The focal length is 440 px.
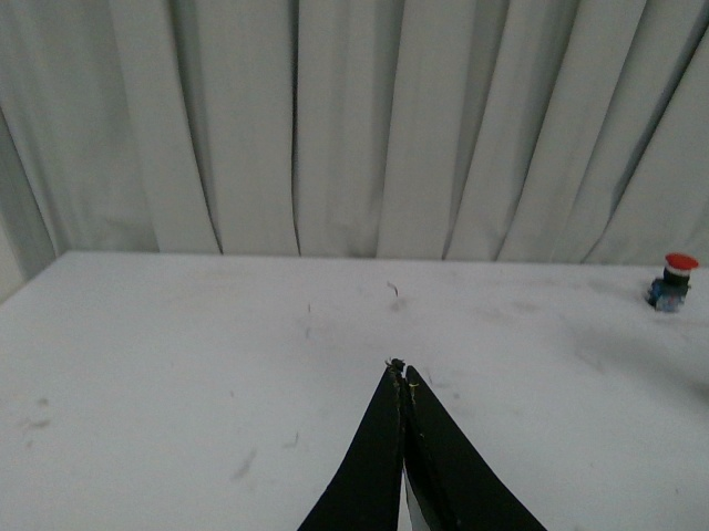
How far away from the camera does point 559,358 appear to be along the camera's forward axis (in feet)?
1.692

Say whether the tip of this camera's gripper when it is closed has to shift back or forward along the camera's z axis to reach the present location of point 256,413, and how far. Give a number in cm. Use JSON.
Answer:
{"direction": "forward", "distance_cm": 32.5}

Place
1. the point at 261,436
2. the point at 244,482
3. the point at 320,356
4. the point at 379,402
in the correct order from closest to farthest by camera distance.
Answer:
the point at 379,402, the point at 244,482, the point at 261,436, the point at 320,356

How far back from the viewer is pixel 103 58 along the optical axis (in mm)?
518

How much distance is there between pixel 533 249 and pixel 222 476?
545 mm

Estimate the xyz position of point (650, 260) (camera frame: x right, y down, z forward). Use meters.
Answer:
(0.478, -0.018, 0.708)

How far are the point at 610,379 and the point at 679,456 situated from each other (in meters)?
0.099

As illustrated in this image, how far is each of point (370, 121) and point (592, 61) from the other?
0.265m

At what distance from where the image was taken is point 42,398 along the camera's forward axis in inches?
17.05

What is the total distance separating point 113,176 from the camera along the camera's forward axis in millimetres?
607

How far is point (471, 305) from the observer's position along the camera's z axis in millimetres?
603

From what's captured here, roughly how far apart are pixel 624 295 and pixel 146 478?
64.2 cm

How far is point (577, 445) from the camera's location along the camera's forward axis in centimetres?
40.9

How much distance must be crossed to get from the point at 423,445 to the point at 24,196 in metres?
0.719

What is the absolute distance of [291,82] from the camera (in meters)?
0.531

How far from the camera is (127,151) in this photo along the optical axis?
1.920 ft

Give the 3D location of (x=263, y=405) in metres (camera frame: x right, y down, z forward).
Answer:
(-0.091, 0.132, 0.435)

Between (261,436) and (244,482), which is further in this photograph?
(261,436)

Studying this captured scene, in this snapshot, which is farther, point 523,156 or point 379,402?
point 523,156

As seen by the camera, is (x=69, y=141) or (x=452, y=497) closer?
(x=452, y=497)

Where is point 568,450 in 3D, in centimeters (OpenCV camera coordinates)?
(19.7, 16.5, 40.4)

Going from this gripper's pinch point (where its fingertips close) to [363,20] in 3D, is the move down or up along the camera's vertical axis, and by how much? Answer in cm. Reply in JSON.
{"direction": "up", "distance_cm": 30.2}

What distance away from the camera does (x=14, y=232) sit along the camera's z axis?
589mm

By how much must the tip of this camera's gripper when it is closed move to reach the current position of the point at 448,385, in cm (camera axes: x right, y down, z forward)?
(9.0, 10.0, 36.9)

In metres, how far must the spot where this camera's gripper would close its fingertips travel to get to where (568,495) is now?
0.355

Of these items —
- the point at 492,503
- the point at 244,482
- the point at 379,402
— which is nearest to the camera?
the point at 492,503

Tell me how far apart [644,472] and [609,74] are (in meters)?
0.431
